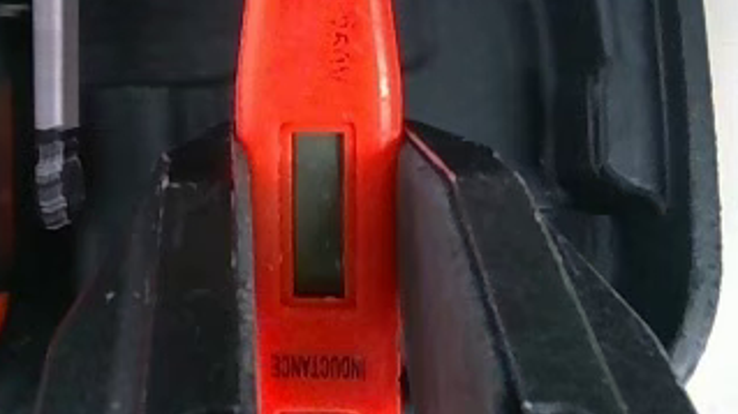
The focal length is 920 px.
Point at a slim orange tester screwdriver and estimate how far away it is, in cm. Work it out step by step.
Location: (315, 10)
Edges: (237, 87), (401, 87)
Apparent size = 401 - 237 = 164 px
Real size ~ 1.7 cm
Distance = focal length * real size / apparent size = 920 * 1.7 / 164 = 9.5 cm
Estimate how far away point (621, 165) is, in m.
0.14
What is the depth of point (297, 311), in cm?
9.4
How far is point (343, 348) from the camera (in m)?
0.09
